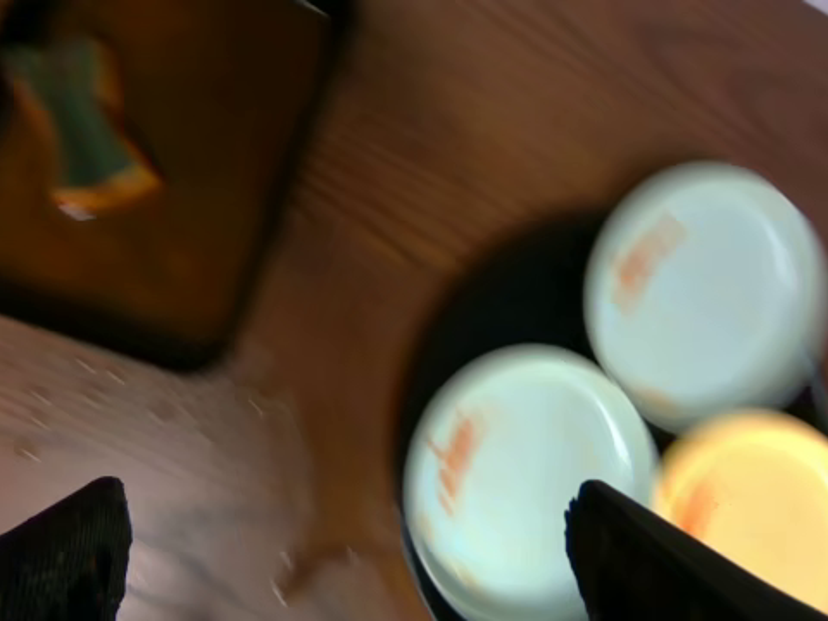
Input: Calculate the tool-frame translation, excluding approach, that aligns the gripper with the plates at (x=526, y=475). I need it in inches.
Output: 4.9in right; 8.1in down
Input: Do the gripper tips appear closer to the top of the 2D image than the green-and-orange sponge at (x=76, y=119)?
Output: no
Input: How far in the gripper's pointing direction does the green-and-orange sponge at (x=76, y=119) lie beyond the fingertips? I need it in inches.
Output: 10.7in
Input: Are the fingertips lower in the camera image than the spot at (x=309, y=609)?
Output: no
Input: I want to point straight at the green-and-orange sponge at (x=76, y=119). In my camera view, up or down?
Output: up
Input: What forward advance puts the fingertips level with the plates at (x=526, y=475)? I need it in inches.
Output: 9.2in
